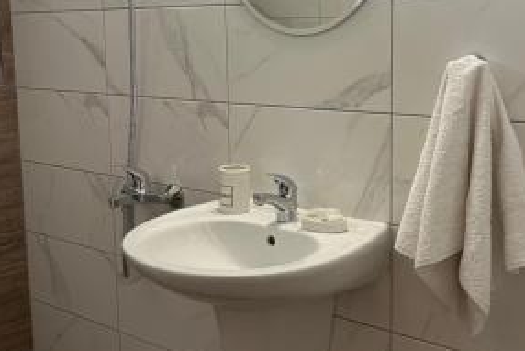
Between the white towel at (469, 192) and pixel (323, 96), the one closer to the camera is the white towel at (469, 192).
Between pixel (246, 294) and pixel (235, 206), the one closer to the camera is pixel (246, 294).
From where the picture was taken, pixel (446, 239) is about 6 ft away.
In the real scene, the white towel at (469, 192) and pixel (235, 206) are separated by 2 ft, point to point.
